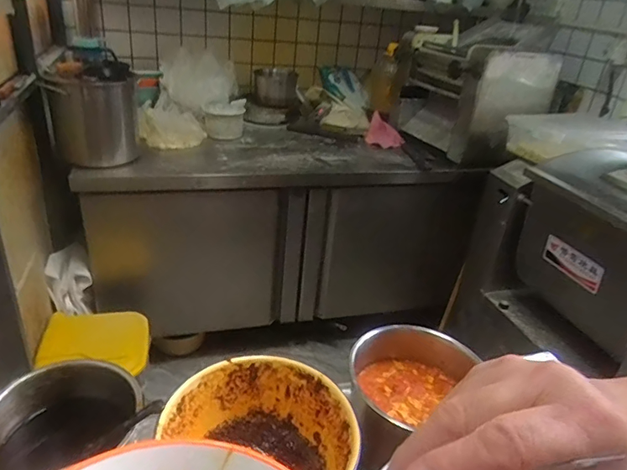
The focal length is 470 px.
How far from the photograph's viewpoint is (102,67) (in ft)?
4.405

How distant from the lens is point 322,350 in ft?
6.319

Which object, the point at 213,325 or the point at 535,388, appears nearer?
the point at 535,388

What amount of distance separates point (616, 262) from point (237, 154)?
1.175m

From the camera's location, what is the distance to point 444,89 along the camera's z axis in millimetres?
1716

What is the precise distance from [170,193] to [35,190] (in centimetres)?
40.0

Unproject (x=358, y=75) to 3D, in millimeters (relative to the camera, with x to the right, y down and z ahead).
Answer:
(206, -724, 2156)

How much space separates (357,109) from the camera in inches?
83.66

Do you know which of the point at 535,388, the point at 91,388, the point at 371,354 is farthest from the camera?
the point at 371,354

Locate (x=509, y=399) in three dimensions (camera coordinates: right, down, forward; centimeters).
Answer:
(8.0, 6.7, 19.5)

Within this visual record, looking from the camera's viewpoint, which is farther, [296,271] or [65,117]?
[296,271]

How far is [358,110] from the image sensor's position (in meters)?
2.118

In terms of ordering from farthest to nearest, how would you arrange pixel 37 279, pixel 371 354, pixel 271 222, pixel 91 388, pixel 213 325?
pixel 213 325, pixel 271 222, pixel 37 279, pixel 371 354, pixel 91 388

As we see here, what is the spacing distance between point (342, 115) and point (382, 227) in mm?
548

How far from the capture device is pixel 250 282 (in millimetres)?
1719

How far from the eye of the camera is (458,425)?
0.636ft

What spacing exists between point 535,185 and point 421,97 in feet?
2.208

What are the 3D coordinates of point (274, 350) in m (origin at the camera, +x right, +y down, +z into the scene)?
(-0.160, 0.466, 1.915)

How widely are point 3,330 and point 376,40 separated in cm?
182.2

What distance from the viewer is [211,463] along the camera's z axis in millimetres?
312

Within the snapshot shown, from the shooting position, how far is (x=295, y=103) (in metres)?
2.003

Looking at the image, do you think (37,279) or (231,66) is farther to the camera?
(231,66)

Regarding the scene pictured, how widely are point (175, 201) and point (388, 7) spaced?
125.3 centimetres
